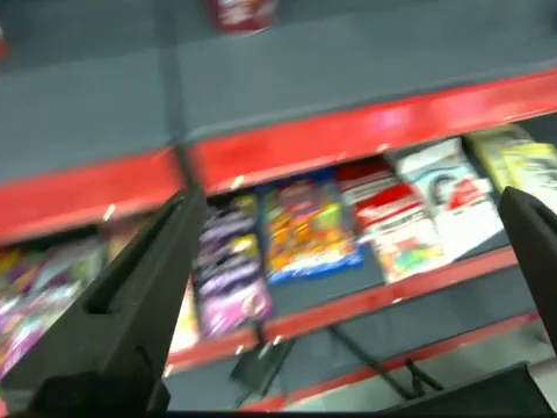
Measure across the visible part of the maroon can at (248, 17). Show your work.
Physical span ~ 5.7 cm
Endpoints: (214, 17), (273, 17)
Span in pixels = 273 - 214 = 59 px
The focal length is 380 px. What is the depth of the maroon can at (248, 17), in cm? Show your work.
Depth = focal length * physical span / span in pixels = 380 * 5.7 / 59 = 36.7 cm
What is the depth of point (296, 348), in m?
0.958
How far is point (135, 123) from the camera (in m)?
0.298
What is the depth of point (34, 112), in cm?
30.9
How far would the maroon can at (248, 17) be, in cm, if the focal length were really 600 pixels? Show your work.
Depth = focal length * physical span / span in pixels = 600 * 5.7 / 59 = 58.0 cm
